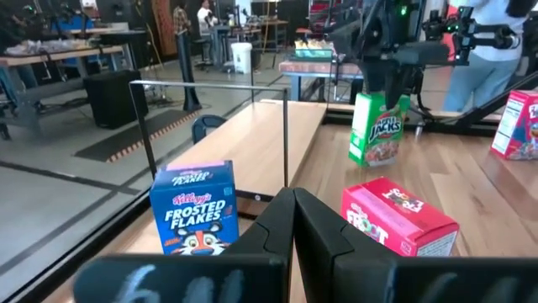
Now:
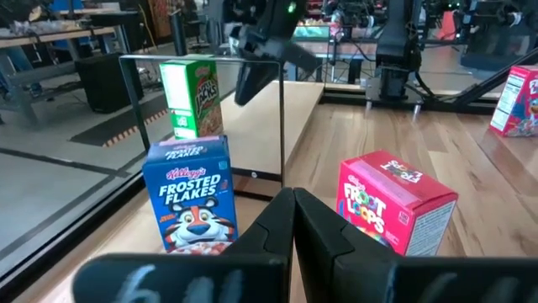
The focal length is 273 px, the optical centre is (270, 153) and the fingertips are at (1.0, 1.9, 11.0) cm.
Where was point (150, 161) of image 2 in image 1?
[157, 186]
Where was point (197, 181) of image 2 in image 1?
[203, 206]
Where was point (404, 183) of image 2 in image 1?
[406, 212]
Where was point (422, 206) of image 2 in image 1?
[424, 237]
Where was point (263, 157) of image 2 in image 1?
[266, 180]
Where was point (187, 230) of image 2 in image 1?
[191, 254]
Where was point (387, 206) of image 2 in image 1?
[390, 236]
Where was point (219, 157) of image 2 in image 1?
[225, 184]
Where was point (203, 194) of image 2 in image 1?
[207, 219]
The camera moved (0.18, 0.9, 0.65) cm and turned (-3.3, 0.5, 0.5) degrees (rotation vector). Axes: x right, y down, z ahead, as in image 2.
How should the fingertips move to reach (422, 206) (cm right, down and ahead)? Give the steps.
Match in image 1: (424, 237)
Lens distortion: small
Corrected for the turn = (424, 237) rotated by (3.3, -0.5, -0.5) degrees = (419, 218)
Shift in y = 218 - 206 = 12 px
Pixels from centre = 218 - 153 = 65 px
Depth = (focal length · move down - pixels from centre · move ahead) / shift = (273 · 0.9 - 65 · 0.65) / 12 = (245.7 - 42.25) / 12 = 203.45 / 12 = 17.0 cm
Right of the camera = (x - centre x) · depth / focal length = (422 - 270) · 17.0 / 273 = 9.5 cm
Down from the camera = (y - centre y) · depth / focal length = (206 - 153) · 17.0 / 273 = 3.3 cm
From the fingertips = (right, down, depth) - fingertips = (9.5, 3.3, 17.0) - (1.0, 1.9, 11.0) = (8.5, 1.4, 6.0) cm
Between the fingers? no
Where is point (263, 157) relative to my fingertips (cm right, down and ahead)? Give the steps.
Match in image 1: (266, 180)
Lens distortion: small
Corrected for the turn = (266, 180) rotated by (3.3, -0.5, -0.5) degrees = (264, 164)
Shift in y = 164 - 157 = 7 px, too small to triangulate
Depth by eye ≈ 37.3 cm
Right of the camera = (x - centre x) · depth / focal length = (263 - 270) · 37.3 / 273 = -1.0 cm
Down from the camera = (y - centre y) · depth / focal length = (157 - 153) · 37.3 / 273 = 0.5 cm
From the fingertips = (right, down, depth) - fingertips = (-1.0, 0.5, 37.3) - (1.0, 1.9, 11.0) = (-2.0, -1.4, 26.3) cm
Between the fingers? no
